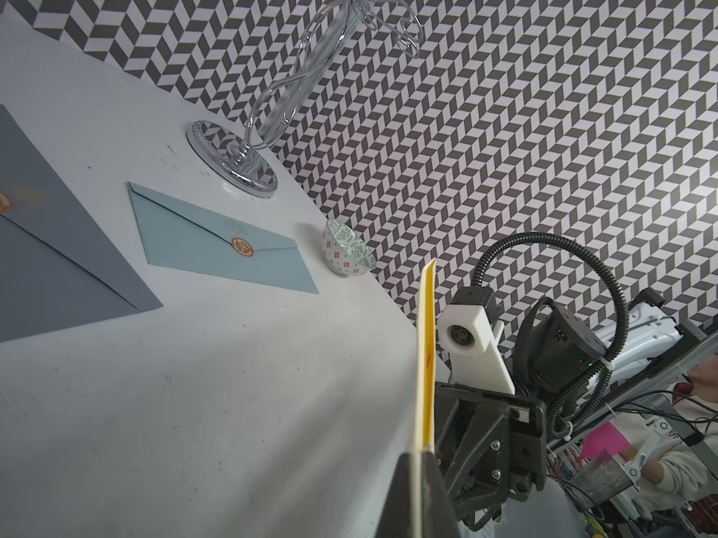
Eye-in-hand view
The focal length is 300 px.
Operator: please estimate depth for point [464, 243]
(in centimeters) Just the number.
Robot: 69.1
Operator: please estimate depth for point [693, 294]
(in centimeters) Just the number.
Robot: 52.5
Operator: please estimate depth for point [689, 284]
(in centimeters) Just the number.
Robot: 52.6
Operator: please estimate depth for point [126, 74]
(in centimeters) Just the number.
Robot: 54.2
